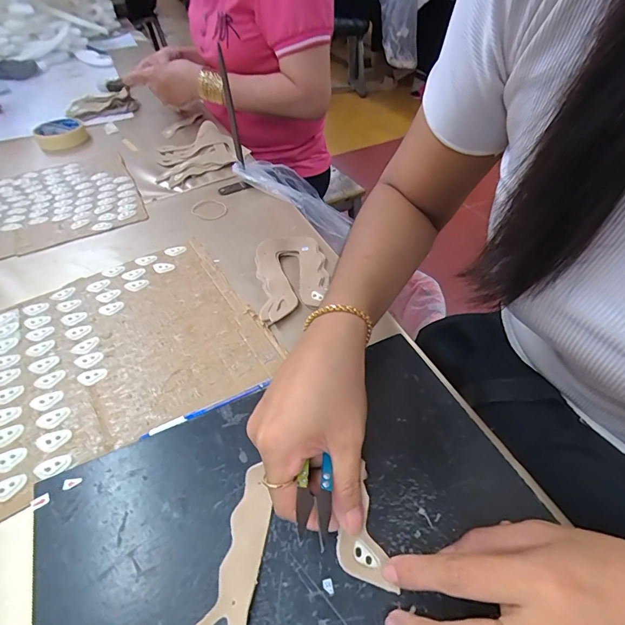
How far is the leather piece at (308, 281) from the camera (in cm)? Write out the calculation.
Edge pixels: (273, 238), (273, 324)
True size ≈ 9.6 cm
Size in the image = 324 - 238 = 86 px
Focal length ≈ 400 px
Depth = focal length · true size / size in the image = 400 · 9.6 / 86 = 44.7 cm
